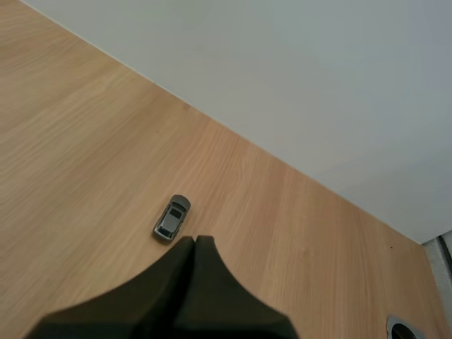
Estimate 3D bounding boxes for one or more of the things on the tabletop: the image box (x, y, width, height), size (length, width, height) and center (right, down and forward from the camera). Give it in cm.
- gray toy car: [153, 195, 38, 47]; [6.0, 2.5, 2.3]; [-6.4, 5.9, 32.5] cm

